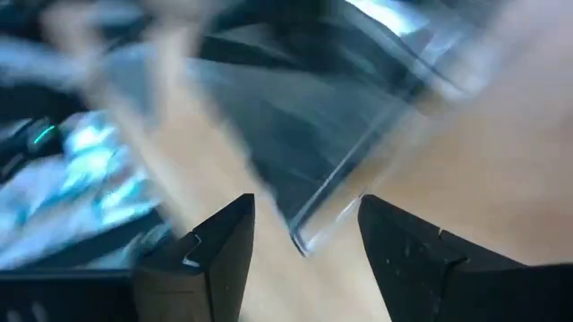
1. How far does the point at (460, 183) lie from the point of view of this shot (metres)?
0.106
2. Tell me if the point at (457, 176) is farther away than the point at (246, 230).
yes
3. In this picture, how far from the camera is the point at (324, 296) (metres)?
0.176
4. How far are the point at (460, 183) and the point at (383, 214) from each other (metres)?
0.038
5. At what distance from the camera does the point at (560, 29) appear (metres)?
0.079
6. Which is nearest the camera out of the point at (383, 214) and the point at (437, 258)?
point at (437, 258)
